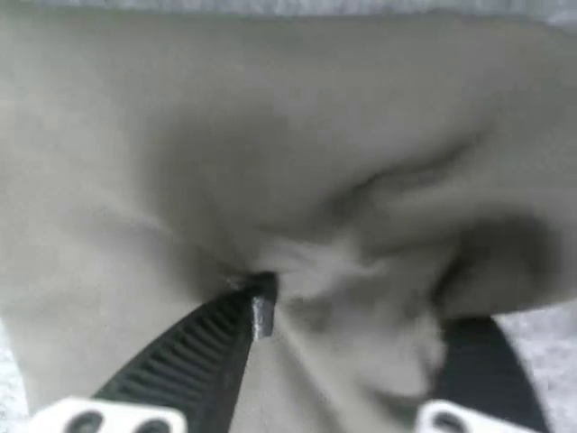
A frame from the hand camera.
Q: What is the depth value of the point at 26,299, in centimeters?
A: Somewhere near 13.0 centimeters.
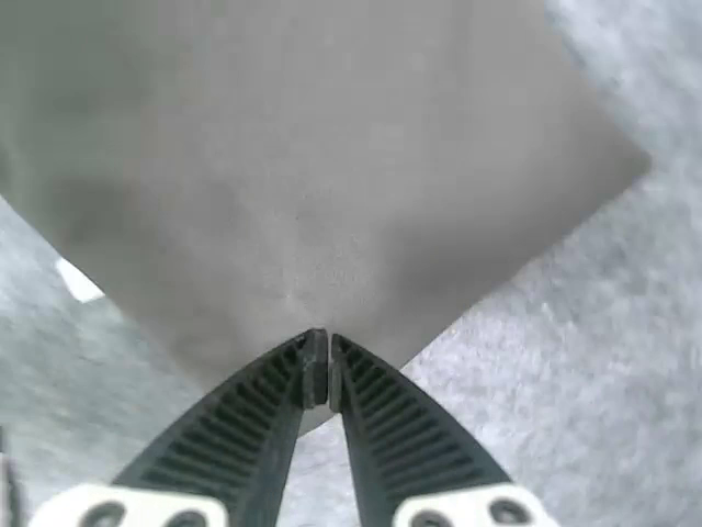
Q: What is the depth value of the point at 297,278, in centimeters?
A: Somewhere near 18.3 centimeters.
